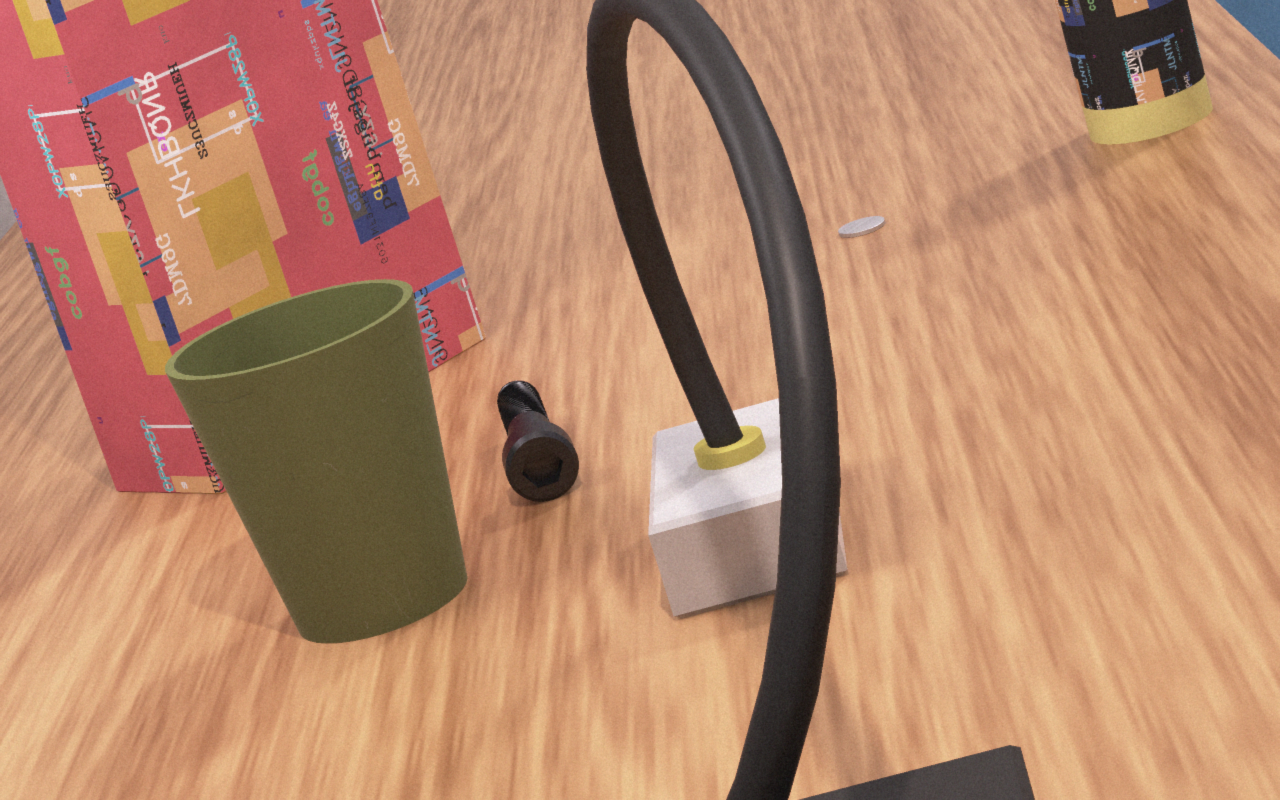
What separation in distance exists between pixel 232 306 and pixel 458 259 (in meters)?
0.12

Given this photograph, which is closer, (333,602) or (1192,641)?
(1192,641)

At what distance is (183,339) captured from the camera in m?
1.09

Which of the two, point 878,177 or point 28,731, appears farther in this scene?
point 878,177

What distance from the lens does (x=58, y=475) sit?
1.20 meters

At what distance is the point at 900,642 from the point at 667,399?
0.921ft

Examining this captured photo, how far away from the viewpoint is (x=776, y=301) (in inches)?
22.02

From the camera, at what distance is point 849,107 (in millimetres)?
1414

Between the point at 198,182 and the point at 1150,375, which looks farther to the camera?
the point at 198,182

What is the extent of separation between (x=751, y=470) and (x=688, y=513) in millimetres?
29

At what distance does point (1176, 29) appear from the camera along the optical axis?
3.913 ft

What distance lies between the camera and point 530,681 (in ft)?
2.76

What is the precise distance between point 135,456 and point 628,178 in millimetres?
370

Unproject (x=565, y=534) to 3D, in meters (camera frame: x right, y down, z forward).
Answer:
(-0.024, 0.043, 0.952)

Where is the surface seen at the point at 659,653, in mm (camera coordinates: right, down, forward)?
(6, 72, 833)

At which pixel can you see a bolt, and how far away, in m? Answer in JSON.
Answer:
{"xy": [534, 446], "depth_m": 0.981}

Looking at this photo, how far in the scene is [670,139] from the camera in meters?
1.46

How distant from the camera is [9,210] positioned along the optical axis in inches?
135.96

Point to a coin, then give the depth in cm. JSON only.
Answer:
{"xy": [861, 227], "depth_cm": 119.3}
